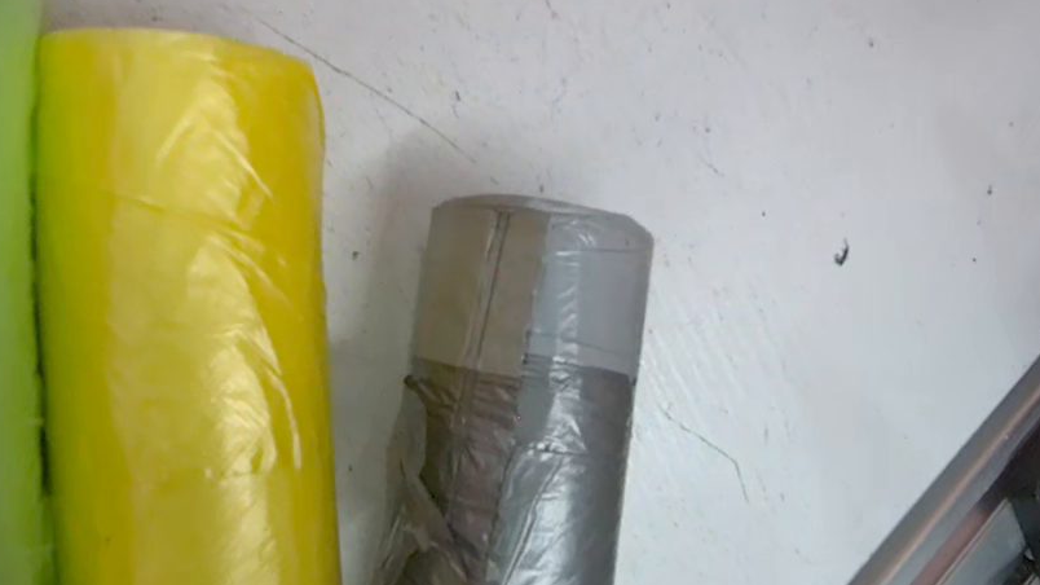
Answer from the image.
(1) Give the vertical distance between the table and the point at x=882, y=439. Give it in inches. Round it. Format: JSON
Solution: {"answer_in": 0}
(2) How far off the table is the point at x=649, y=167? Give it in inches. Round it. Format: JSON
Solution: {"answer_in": 0}
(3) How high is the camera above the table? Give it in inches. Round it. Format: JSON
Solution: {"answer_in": 7}
